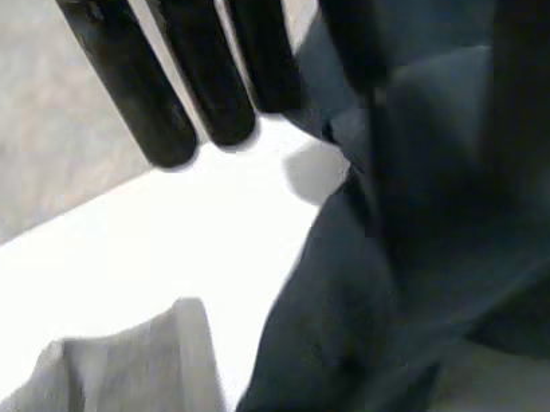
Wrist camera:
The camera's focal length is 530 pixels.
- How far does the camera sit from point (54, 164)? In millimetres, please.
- Its depth is about 625 millimeters.
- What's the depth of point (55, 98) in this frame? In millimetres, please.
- The depth is 605 millimeters.
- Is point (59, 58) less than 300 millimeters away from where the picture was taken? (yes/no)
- No
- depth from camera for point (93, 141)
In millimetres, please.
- 634 millimeters, roughly.
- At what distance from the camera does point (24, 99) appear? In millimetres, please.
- It's 592 millimeters away.
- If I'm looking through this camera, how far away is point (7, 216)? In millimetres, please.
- Its depth is about 620 millimeters.
